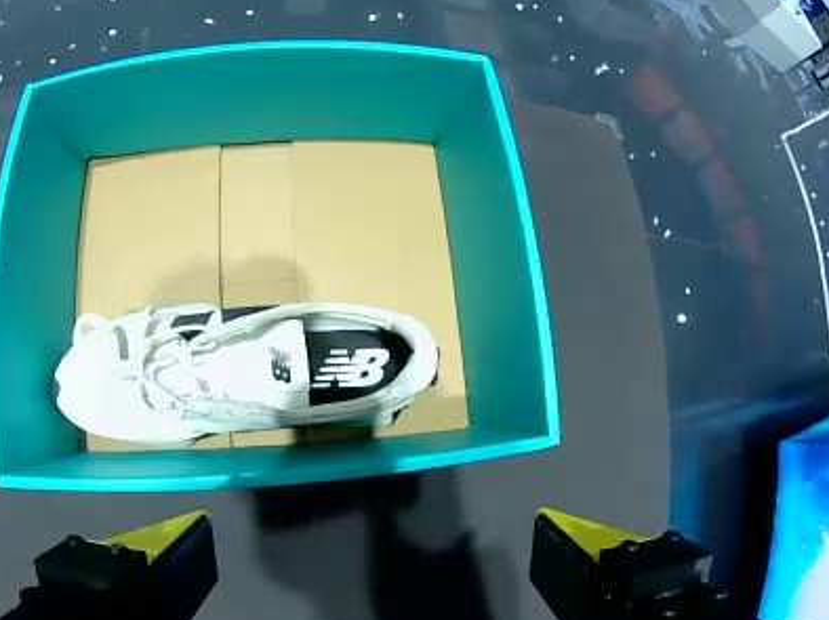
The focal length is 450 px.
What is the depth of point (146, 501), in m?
0.345
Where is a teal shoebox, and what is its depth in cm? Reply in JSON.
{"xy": [272, 91], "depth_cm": 30.7}
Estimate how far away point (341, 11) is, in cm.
42.7
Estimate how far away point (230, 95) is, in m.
0.304
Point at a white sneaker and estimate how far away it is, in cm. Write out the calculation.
Pixel: (169, 375)
Edges: (242, 311), (252, 428)
Size in pixels = √((252 − 242)² + (428 − 311)²) = 117 px
Real size ≈ 7.5 cm
Distance from the camera = focal length × real size / size in pixels = 450 × 7.5 / 117 = 28.8 cm
